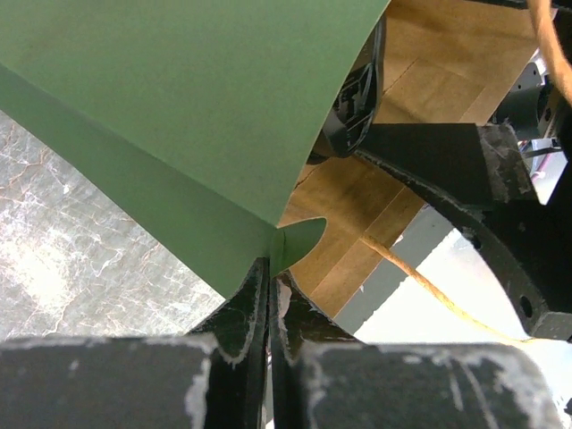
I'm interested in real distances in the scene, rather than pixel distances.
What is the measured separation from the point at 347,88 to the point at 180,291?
231mm

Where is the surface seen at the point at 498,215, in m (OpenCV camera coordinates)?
(0.082, 0.001, 0.152)

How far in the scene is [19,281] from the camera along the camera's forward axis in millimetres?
277

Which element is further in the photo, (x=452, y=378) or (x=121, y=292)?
(x=121, y=292)

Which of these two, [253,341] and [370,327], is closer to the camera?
[253,341]

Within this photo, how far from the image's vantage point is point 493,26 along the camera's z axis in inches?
8.47

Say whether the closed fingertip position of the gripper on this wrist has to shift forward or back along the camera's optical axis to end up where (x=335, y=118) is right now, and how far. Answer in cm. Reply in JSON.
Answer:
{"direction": "forward", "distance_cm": 2.8}

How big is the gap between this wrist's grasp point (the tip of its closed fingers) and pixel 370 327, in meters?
0.316

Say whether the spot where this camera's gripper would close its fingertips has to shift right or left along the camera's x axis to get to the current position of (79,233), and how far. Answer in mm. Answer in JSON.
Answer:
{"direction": "left", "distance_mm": 154}

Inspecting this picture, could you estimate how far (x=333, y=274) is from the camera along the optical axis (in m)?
0.176

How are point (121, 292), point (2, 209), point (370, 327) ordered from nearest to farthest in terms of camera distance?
point (2, 209) → point (121, 292) → point (370, 327)

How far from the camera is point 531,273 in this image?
135 millimetres

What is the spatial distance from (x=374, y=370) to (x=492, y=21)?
9.59 inches

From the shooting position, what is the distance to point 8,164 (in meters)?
0.270

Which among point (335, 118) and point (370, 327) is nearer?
point (335, 118)

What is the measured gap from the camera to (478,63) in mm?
211

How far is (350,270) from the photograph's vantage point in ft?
0.581

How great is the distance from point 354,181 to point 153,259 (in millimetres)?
200

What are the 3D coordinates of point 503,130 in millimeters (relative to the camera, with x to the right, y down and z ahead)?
(101, -39, 182)

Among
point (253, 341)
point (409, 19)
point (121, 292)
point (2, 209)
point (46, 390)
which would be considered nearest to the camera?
point (46, 390)

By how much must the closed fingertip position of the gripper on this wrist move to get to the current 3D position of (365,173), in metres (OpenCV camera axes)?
(0.047, -0.040, 0.048)

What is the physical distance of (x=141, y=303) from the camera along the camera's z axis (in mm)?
318

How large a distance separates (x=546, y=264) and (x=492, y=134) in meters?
0.071

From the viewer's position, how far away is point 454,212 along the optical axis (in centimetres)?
16.2

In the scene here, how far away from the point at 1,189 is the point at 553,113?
0.335 m

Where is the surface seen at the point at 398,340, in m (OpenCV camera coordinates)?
(0.134, 0.151, 0.464)
